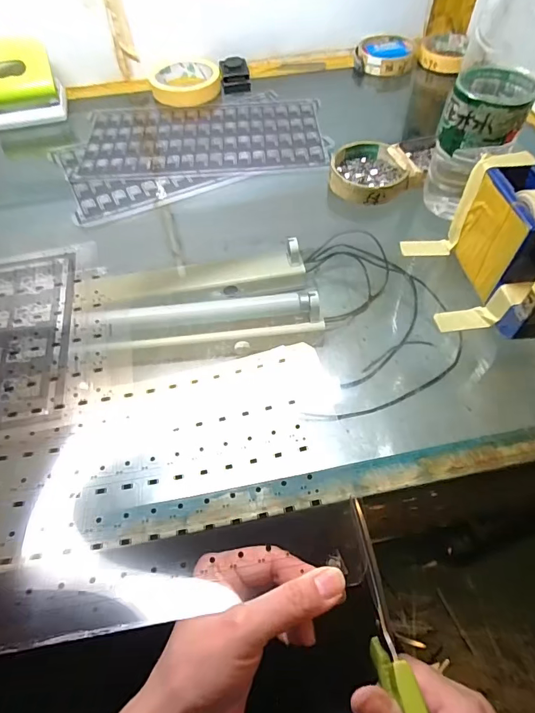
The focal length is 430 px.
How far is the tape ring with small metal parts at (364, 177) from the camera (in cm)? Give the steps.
Endpoints: (328, 177), (408, 177)
Actual size ≈ 8.6 cm
Apparent size = 408 - 328 = 80 px
Depth = focal length × actual size / apparent size = 430 × 8.6 / 80 = 46.2 cm
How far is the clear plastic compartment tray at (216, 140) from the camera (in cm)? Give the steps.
Endpoints: (83, 148), (322, 135)
Actual size ≈ 29.6 cm
Apparent size = √((322 - 83)² + (148 - 135)²) = 239 px
Depth = focal length × actual size / apparent size = 430 × 29.6 / 239 = 53.3 cm
